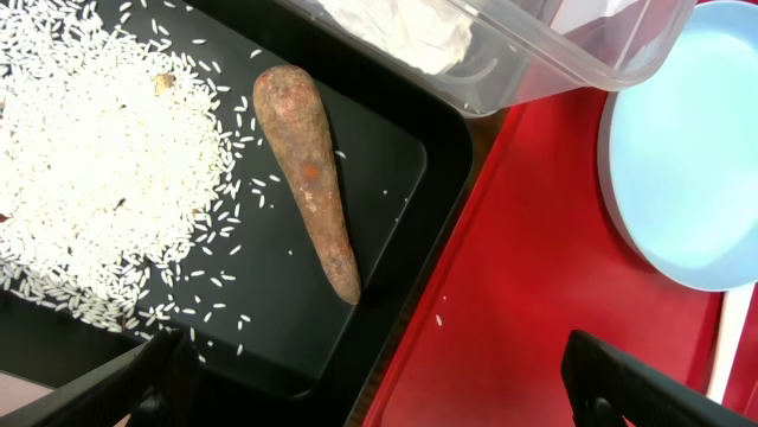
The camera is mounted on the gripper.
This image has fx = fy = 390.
How should I move — left/right, up/down — so the gripper aims at the black tub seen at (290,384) in centimeters? A rough figure will do. Don't use digits.
Left: five centimetres, then down: eleven centimetres
what's the forward distance to the black tub from the fingertips along the tool axis
Report lengths in centimeters. A rough figure will do. Don't use digits.
Eight centimetres
Q: how far are the fingertips from the red tray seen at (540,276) in centimeters? A rough figure will do. Don't use digits.
Eighteen centimetres
